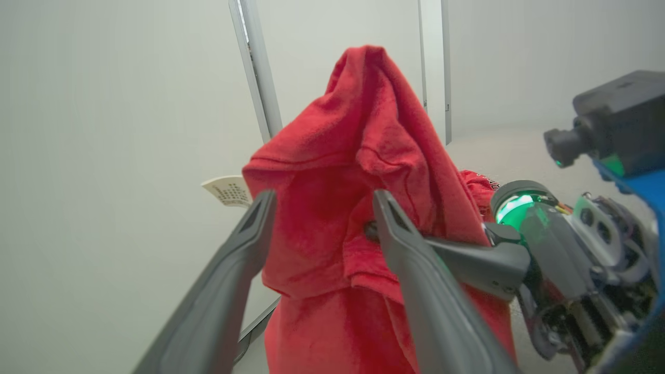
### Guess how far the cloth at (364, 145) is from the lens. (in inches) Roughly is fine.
~5 in

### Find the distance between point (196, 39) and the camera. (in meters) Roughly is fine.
~0.53 m

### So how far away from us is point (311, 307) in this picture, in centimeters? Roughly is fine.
~16 cm

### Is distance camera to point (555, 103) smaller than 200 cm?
Yes

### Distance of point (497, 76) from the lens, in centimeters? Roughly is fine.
~117 cm

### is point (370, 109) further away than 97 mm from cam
Yes

